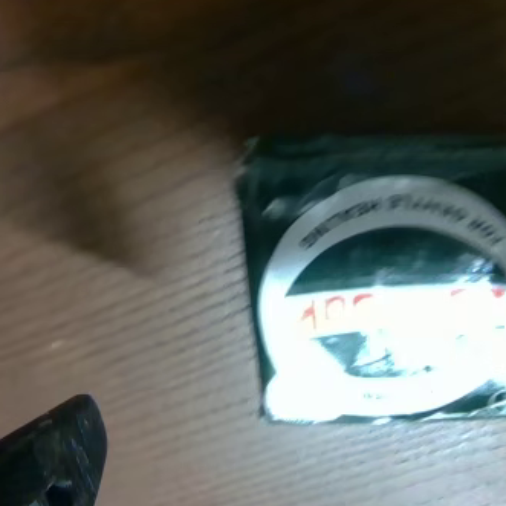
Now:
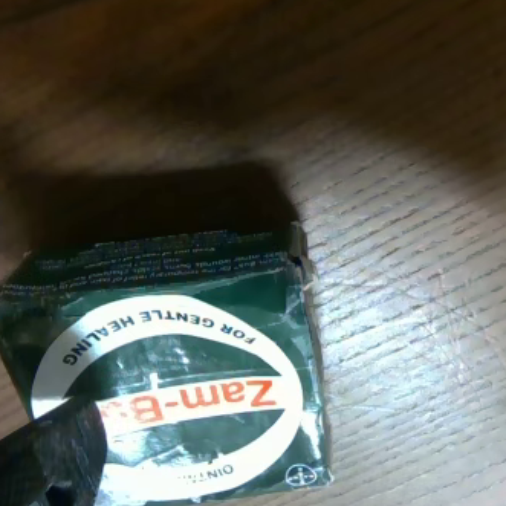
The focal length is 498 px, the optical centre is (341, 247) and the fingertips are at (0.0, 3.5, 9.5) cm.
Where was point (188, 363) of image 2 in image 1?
[421, 261]
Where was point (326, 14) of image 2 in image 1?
out of view
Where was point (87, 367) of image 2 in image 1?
[322, 253]
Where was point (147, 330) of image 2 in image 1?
[392, 218]
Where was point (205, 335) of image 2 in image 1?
[450, 230]
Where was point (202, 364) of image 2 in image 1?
[435, 264]
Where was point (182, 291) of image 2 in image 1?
[444, 175]
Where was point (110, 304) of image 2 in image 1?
[364, 184]
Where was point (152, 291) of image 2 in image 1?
[412, 172]
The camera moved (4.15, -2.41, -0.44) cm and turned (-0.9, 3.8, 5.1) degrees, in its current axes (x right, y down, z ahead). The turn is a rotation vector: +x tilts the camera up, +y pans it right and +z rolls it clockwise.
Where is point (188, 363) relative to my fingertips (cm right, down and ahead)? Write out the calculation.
Match in image 1: (421, 261)
Lens distortion: small
Without the rotation = (421, 261) rotated by (0.9, -3.8, -5.1) degrees = (388, 247)
Disparity in x = 388 - 188 = 200 px
Pixels from centre = 388 - 341 = 47 px
Depth = (focal length · move right - pixels from centre · move ahead) / disparity = (498 · 4.15 - 47 · (-0.44)) / 200 = (2066.7 - (-20.68)) / 200 = 2087.38 / 200 = 10.4 cm
Right of the camera = (x - centre x) · depth / focal length = (188 - 341) · 10.4 / 498 = -3.2 cm
Down from the camera = (y - centre y) · depth / focal length = (363 - 247) · 10.4 / 498 = 2.4 cm
From the fingertips = (right, down, depth) - fingertips = (-3.2, 2.4, 10.4) - (0.0, 3.5, 9.5) = (-3.2, -1.1, 0.9) cm
Is that point where the fingertips would close? maybe
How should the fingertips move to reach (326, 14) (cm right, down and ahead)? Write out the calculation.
Match in image 1: out of view, so can't triangulate
Depth by eye ≈ 10.2 cm
Right of the camera = (x - centre x) · depth / focal length = (326 - 341) · 10.2 / 498 = -0.3 cm
Down from the camera = (y - centre y) · depth / focal length = (14 - 247) · 10.2 / 498 = -4.8 cm
From the fingertips = (right, down, depth) - fingertips = (-0.3, -4.8, 10.2) - (0.0, 3.5, 9.5) = (-0.3, -8.3, 0.7) cm
Is that point where the fingertips would close? no
